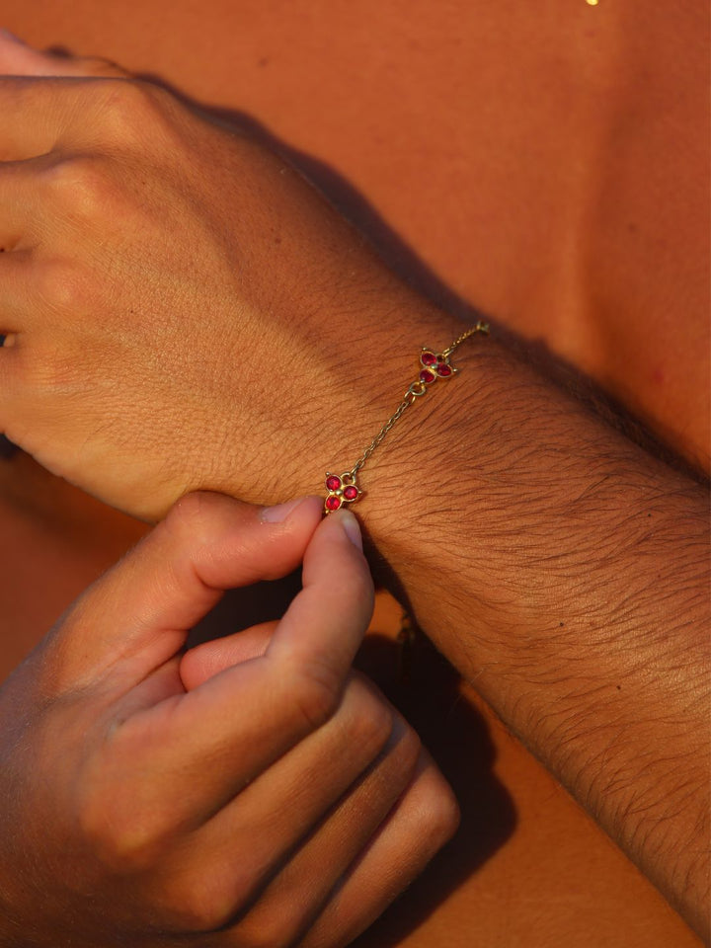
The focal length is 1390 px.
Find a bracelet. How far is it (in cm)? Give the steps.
Location: (417, 390)
Edge pixels: (324, 511), (480, 321)
Apparent span = √((480 - 324)² + (511 - 321)²) = 246 px
Physical span ≈ 5.6 cm
Depth = focal length · physical span / apparent span = 1390 · 5.6 / 246 = 31.6 cm
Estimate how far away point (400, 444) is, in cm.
31.3
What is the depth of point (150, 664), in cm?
27.9
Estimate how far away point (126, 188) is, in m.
0.322
